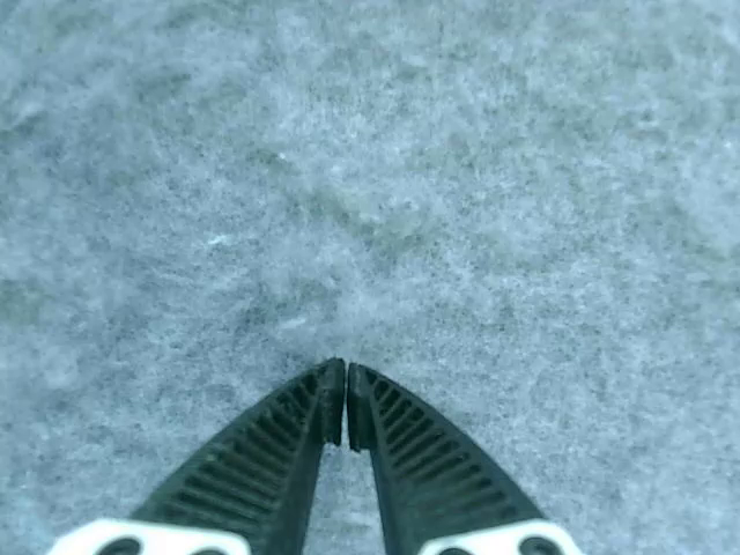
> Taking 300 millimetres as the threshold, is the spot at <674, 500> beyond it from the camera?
nope
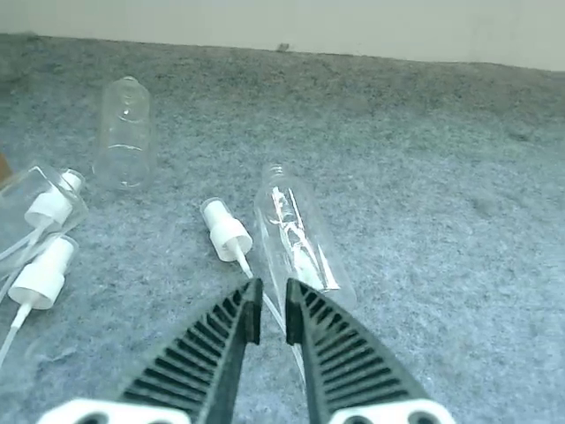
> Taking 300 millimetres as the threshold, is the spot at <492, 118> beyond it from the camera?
yep
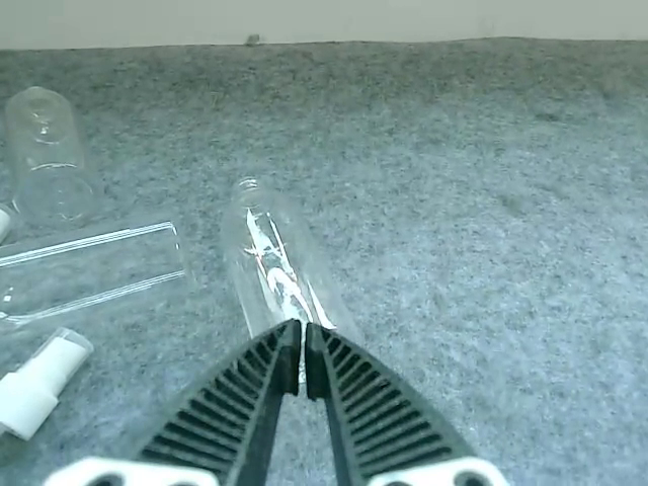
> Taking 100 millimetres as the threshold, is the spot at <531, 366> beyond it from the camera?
yep
